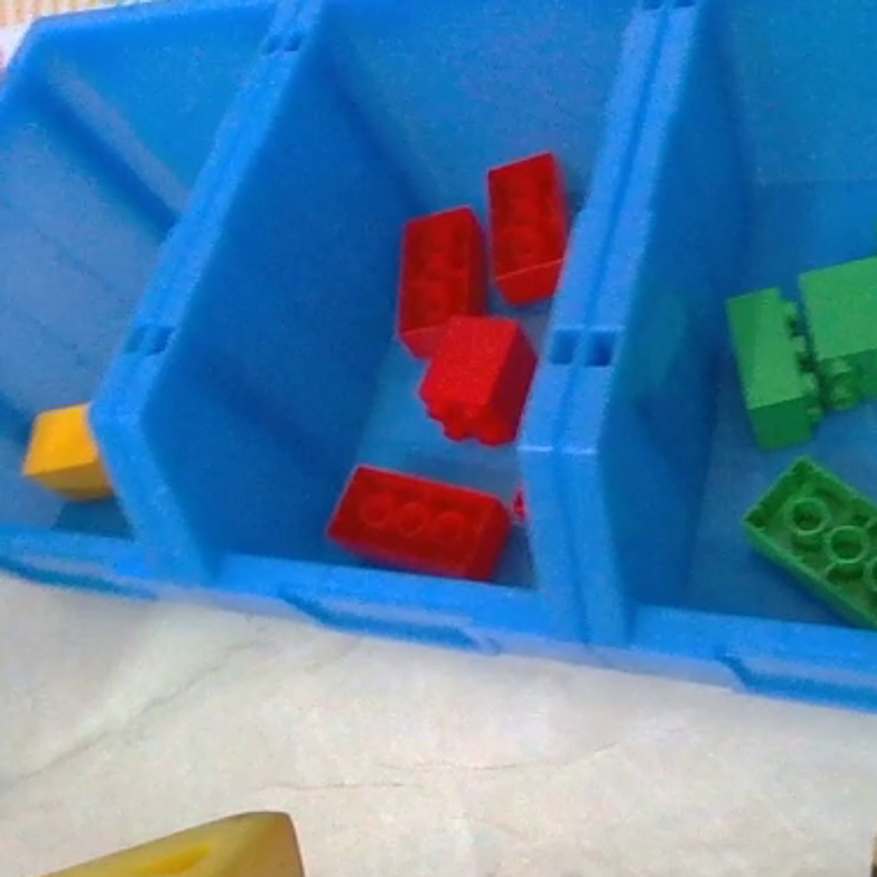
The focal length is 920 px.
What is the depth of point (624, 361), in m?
0.247
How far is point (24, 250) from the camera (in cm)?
40.8
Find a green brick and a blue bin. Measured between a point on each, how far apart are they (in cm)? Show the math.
Green brick: pixel (775, 371), depth: about 31.5 cm
Blue bin: pixel (745, 63), depth: about 34.3 cm
Offset in the image plane: about 12.1 cm
Depth offset = 34.3 - 31.5 = 2.8 cm
Straight-line distance = sqrt(offset in the image plane^2 + depth offset^2) = sqrt(12.1^2 + 2.8^2) = 12.4 cm
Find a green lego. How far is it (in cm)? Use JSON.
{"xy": [817, 529], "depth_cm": 29.7}
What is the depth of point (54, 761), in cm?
37.7
